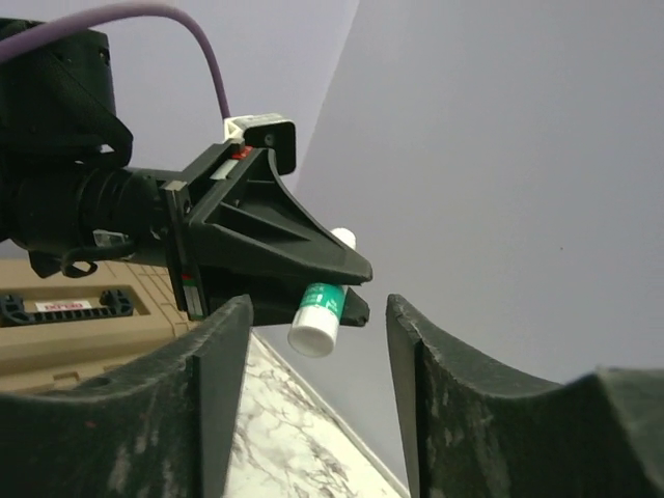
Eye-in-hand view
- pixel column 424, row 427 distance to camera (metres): 0.090
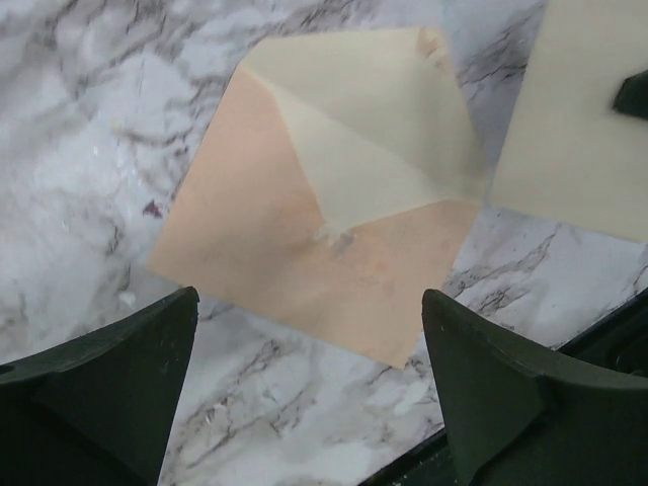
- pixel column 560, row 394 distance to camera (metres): 0.062
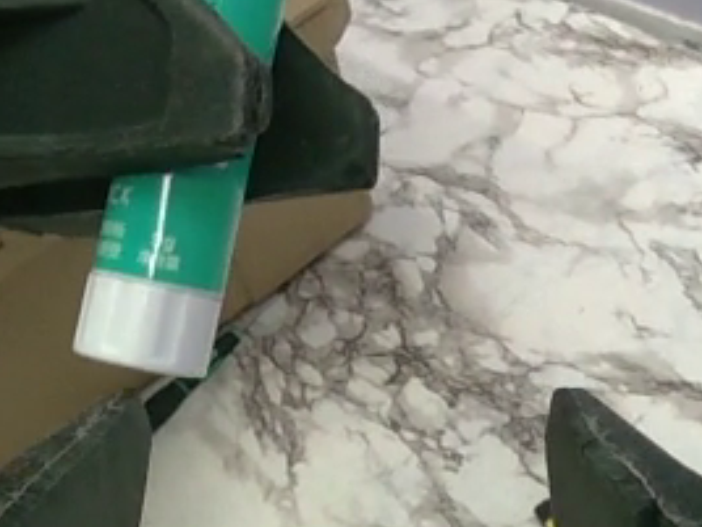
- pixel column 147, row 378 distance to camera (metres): 0.626
